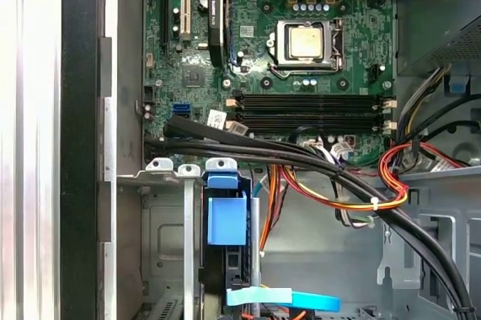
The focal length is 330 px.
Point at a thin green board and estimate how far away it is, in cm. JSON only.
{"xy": [368, 26], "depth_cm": 32.7}
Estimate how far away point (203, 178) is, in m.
0.190
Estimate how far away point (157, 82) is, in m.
0.325
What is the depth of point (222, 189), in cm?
18.6
